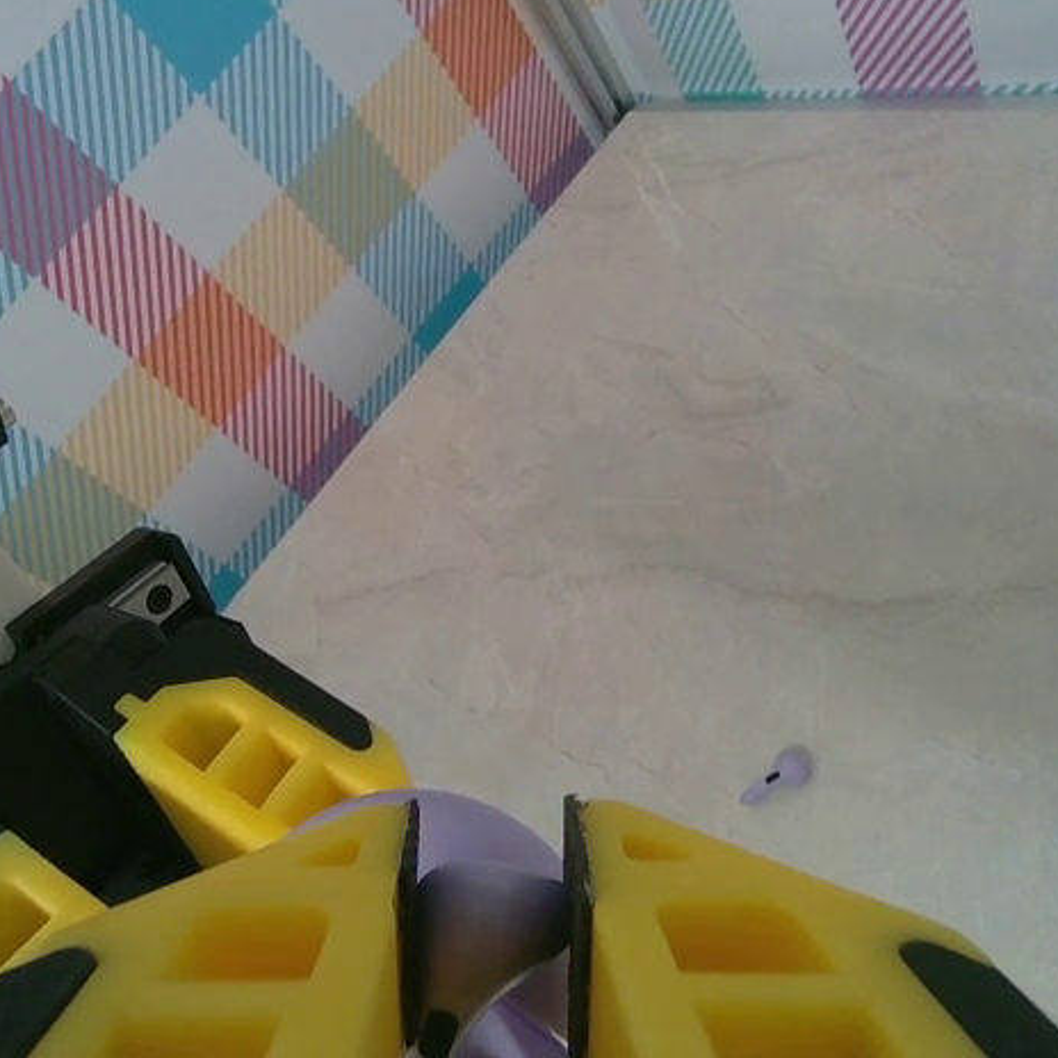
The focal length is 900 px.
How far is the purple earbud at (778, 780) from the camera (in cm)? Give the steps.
Physical size ≈ 3.3 cm
Edges: (757, 803), (808, 751)
Size in pixels = √((808 - 757)² + (803 - 751)²) = 73 px
Distance = focal length · physical size / size in pixels = 900 · 3.3 / 73 = 40.7 cm
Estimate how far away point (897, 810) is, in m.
0.369
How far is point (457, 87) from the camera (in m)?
0.757
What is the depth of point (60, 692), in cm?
13.9
